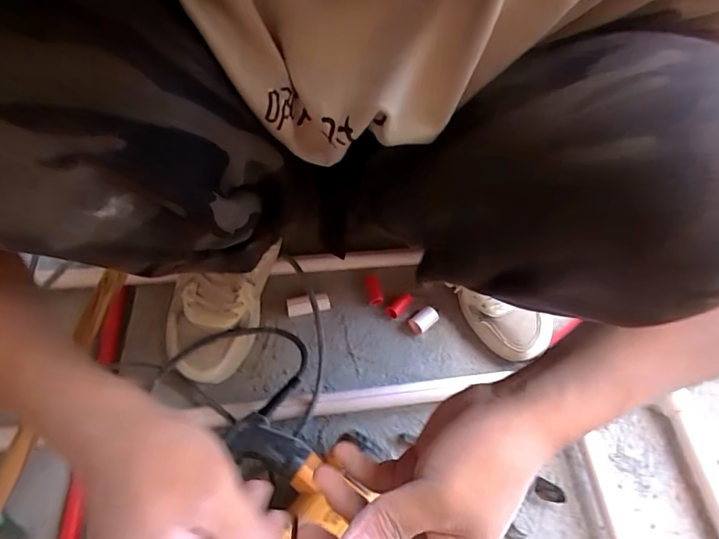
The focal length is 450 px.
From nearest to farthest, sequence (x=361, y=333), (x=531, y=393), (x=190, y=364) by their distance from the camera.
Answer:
(x=531, y=393) → (x=190, y=364) → (x=361, y=333)

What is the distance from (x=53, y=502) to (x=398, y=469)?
17.07 inches

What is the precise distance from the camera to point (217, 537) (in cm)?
22.1

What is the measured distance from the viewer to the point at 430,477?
235mm

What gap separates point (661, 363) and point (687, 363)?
0.02 m

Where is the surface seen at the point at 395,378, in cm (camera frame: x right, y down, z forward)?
(4.8, 14.3, 58.6)

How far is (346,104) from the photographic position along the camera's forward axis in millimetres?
244

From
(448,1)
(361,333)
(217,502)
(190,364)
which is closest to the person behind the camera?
(448,1)

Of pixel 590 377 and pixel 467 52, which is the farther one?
pixel 590 377

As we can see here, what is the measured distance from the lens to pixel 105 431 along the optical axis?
0.768 feet

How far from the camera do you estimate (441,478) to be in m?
0.23

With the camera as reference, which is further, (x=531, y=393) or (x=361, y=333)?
(x=361, y=333)

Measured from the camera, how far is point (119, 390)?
24.8 cm

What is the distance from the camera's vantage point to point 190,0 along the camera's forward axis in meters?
0.20

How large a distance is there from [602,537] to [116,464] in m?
0.52

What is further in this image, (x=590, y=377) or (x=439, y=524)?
(x=590, y=377)

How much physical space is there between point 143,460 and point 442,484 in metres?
0.15

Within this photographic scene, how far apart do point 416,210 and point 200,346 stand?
1.061 ft

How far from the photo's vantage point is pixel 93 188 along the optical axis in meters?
0.19

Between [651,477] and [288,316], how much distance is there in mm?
493

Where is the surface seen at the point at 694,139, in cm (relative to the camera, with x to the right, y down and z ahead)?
(11.9, -4.6, 15.8)

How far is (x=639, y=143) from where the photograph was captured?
0.16m

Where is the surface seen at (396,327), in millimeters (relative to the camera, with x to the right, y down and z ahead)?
(51, 81, 623)
